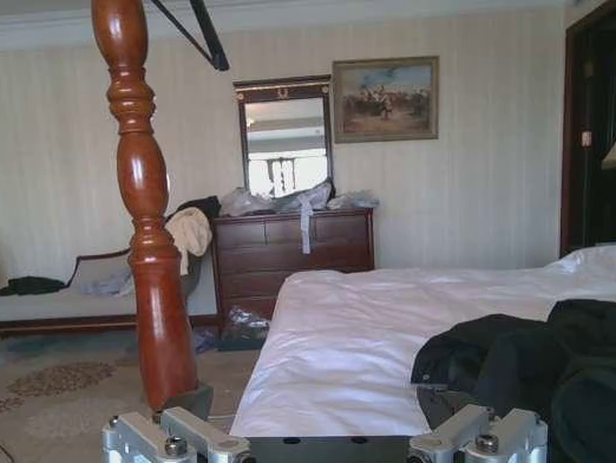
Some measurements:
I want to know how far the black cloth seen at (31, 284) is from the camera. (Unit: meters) Somewhere near 3.76 metres.
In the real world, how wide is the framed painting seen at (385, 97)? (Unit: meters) 0.80 metres, roughly.
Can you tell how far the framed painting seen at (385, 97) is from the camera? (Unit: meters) Somewhere near 3.63 metres.
